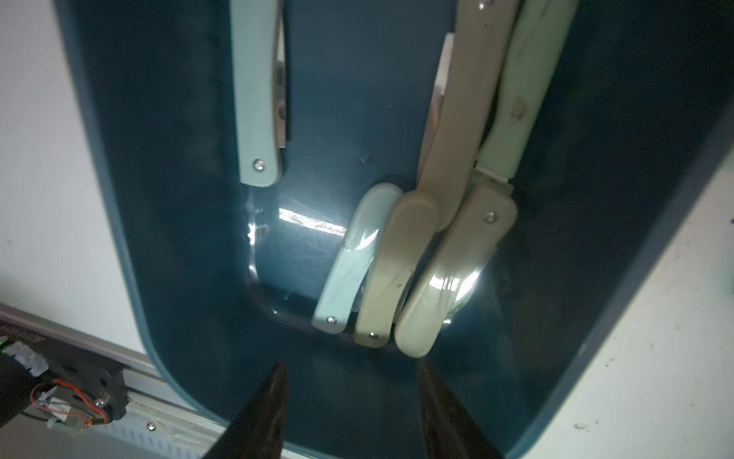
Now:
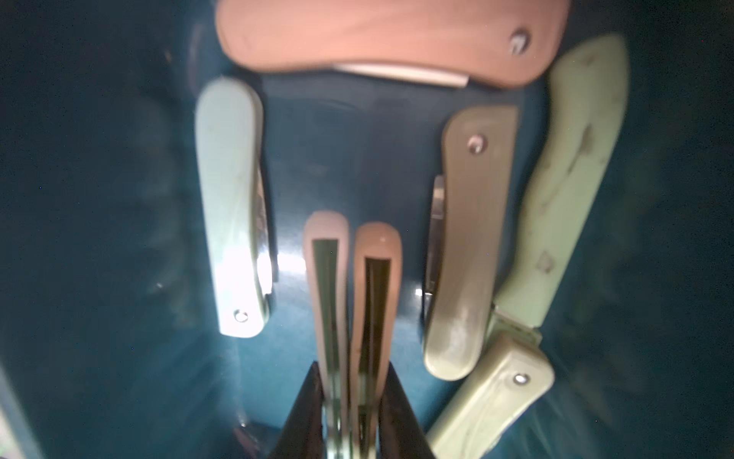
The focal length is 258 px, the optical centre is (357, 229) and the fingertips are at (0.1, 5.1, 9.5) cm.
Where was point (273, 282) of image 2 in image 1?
[287, 140]
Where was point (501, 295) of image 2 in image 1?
[483, 149]
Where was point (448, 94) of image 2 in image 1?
out of view
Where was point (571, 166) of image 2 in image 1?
[544, 9]
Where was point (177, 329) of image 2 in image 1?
[204, 173]
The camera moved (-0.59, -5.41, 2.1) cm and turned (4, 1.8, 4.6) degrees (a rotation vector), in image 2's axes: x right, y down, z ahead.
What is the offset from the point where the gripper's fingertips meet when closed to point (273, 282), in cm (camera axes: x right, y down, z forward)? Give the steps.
In image 1: (287, 140)
Lens distortion: small
Without the rotation = (287, 140) rotated by (-4, -1.8, -4.6) degrees = (274, 165)
Parallax in y = 165 - 282 = -117 px
Pixels from centre = 165 - 229 = -64 px
Depth = (focal length · move down - pixels from centre · move ahead) / parallax = (258 · (-5.41) - (-64) · 2.1) / (-117) = (-1395.78 - (-134.4)) / (-117) = -1261.38 / (-117) = 10.8 cm
Right of the camera = (x - centre x) · depth / focal length = (273 - 357) · 10.8 / 258 = -3.5 cm
Down from the camera = (y - centre y) · depth / focal length = (282 - 229) · 10.8 / 258 = 2.2 cm
Offset = (right, down, depth) - fingertips = (-3.5, 2.2, 10.8) - (0.1, 5.1, 9.5) = (-3.6, -2.9, 1.3) cm
Between the fingers? no
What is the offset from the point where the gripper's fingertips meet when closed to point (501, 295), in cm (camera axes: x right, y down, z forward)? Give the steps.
In image 1: (483, 149)
Lens distortion: small
Without the rotation = (483, 149) rotated by (-4, -1.8, -4.6) degrees = (465, 160)
Parallax in y = 160 - 295 = -135 px
Pixels from centre = 160 - 229 = -69 px
Depth = (focal length · move down - pixels from centre · move ahead) / parallax = (258 · (-5.41) - (-69) · 2.1) / (-135) = (-1395.78 - (-144.9)) / (-135) = -1250.88 / (-135) = 9.3 cm
Right of the camera ≈ 5.2 cm
Down from the camera ≈ 2.2 cm
Offset = (right, down, depth) - fingertips = (5.2, 2.2, 9.3) - (0.1, 5.1, 9.5) = (5.1, -2.9, -0.2) cm
Between the fingers? no
